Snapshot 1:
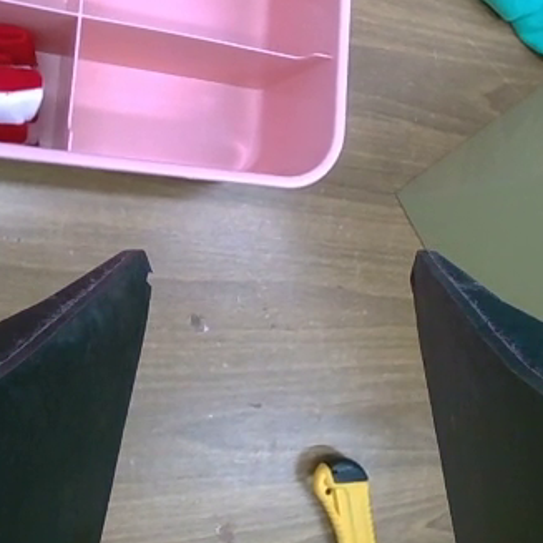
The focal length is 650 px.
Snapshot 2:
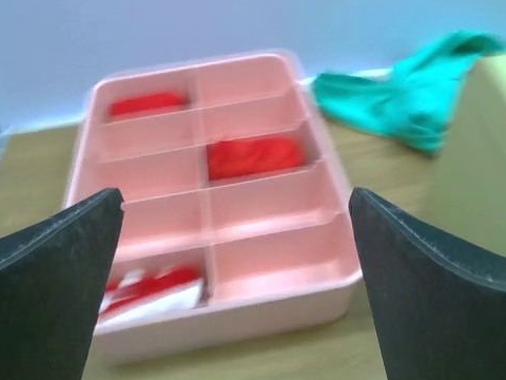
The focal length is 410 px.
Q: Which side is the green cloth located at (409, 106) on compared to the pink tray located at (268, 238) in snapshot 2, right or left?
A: Right.
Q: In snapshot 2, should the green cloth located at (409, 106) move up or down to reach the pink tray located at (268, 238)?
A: Down.
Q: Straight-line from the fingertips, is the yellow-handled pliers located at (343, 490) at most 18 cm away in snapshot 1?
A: No.
